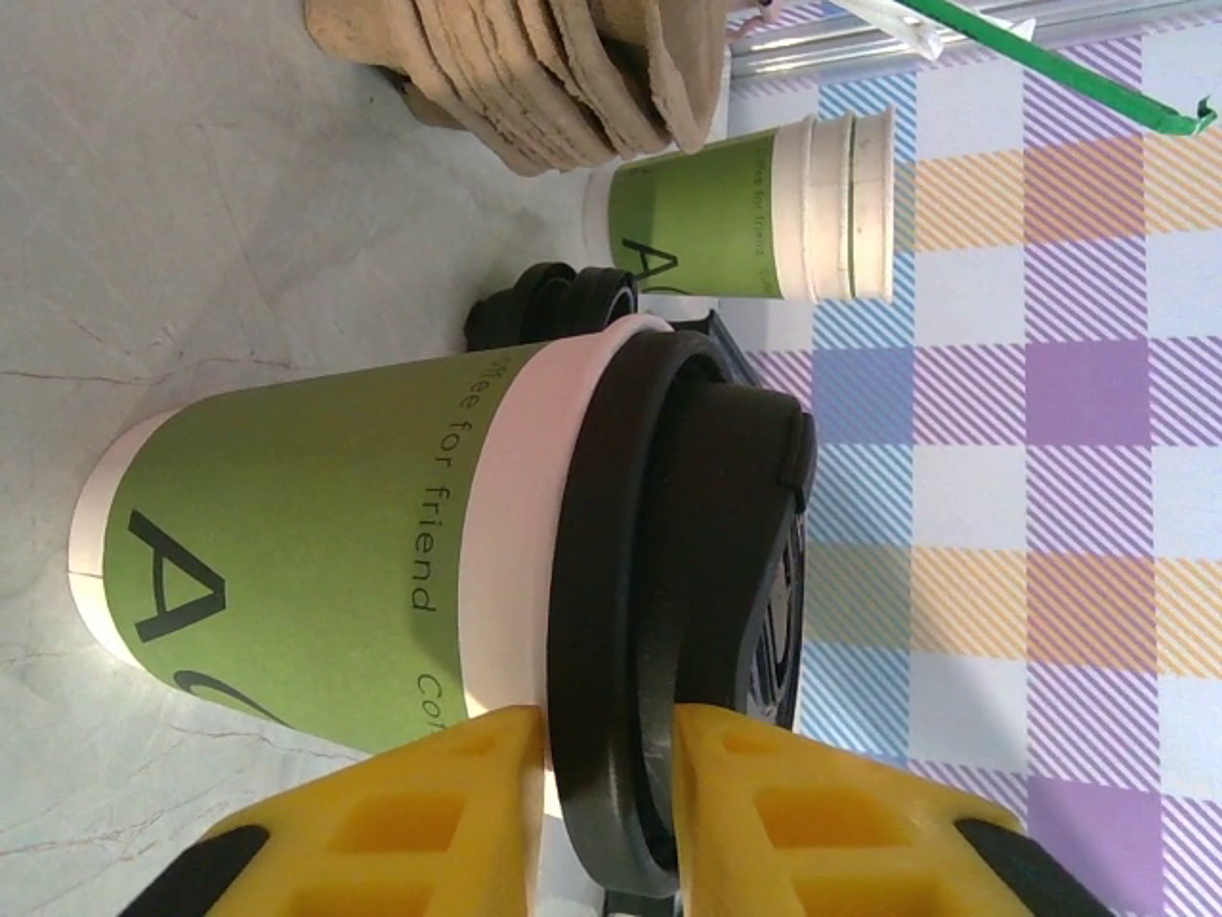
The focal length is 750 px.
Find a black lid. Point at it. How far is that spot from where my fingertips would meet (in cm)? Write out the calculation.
Where the fingertips would meet: at (606, 745), depth ≈ 9.3 cm
Black lid: at (690, 476), depth ≈ 10.1 cm
Ahead = object depth − fingertip depth = 10.1 − 9.3 = 0.8 cm
Right of the fingertips ≈ 1.1 cm
Down from the fingertips ≈ -3.3 cm
Straight-line distance = √(ahead² + right² + down²) = √(0.8² + 1.1² + (-3.3)²) = 3.6 cm
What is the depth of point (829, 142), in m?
0.33
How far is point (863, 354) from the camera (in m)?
0.68
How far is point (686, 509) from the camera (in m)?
0.10
